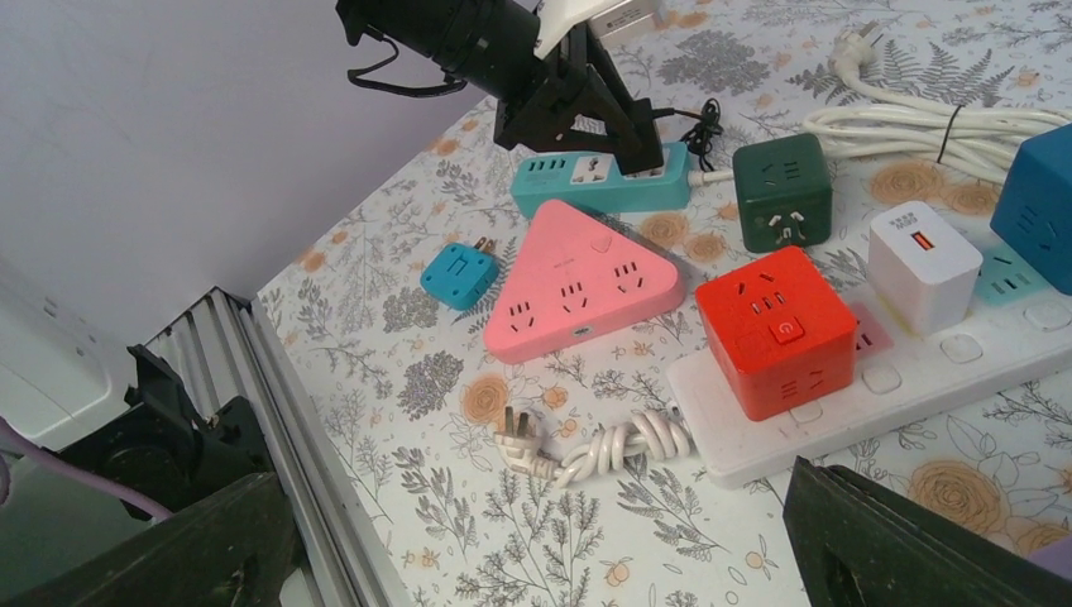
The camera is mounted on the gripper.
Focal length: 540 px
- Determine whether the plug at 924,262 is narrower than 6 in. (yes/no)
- Yes.
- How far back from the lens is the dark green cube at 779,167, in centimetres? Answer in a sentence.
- The z-distance from the camera to the dark green cube at 779,167 is 35.9 cm.
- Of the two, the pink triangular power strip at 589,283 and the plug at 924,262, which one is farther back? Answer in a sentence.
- Of the pink triangular power strip at 589,283 and the plug at 924,262, the one sitting further away is the pink triangular power strip.
